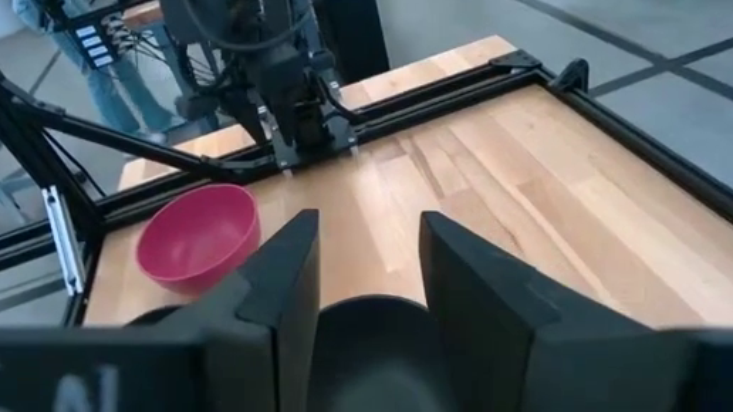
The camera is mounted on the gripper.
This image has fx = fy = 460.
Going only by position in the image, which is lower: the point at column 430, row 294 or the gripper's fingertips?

the point at column 430, row 294

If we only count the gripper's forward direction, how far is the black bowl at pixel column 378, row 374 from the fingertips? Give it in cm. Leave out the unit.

17.6

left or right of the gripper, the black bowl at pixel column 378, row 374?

right

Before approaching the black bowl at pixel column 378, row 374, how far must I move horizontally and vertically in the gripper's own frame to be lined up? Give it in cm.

2.4 right, then 23.0 down

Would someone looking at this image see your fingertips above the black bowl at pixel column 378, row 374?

yes

